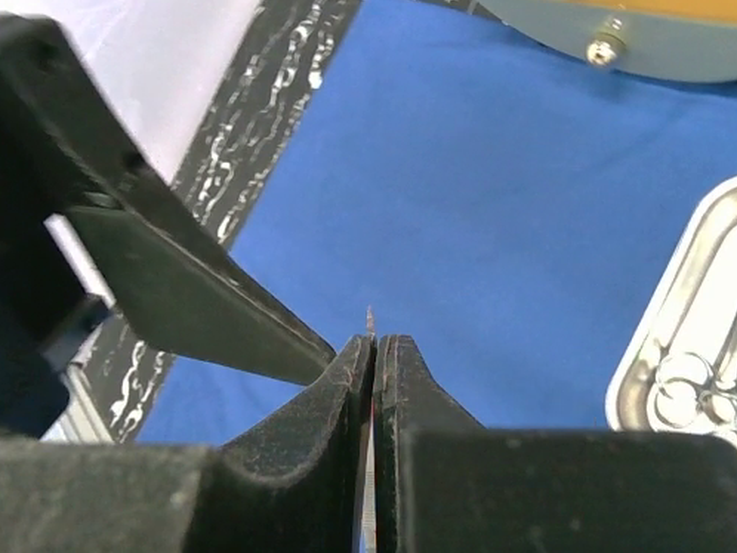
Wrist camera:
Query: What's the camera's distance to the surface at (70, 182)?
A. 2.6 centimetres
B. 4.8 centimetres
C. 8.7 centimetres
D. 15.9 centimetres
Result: D
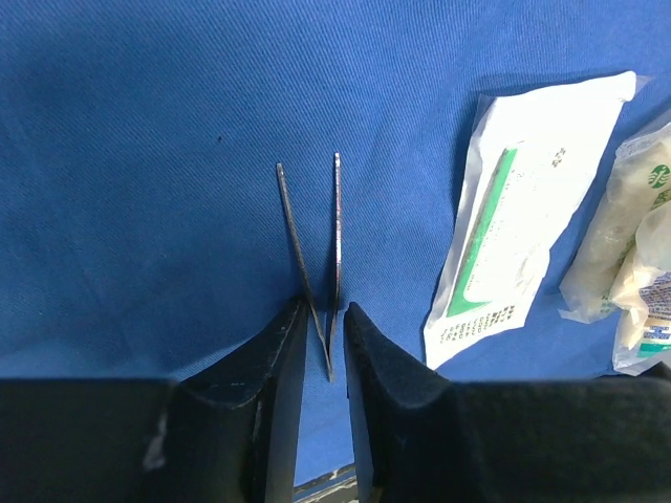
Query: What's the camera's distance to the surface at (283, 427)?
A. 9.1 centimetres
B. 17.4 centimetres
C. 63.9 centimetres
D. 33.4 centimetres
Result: A
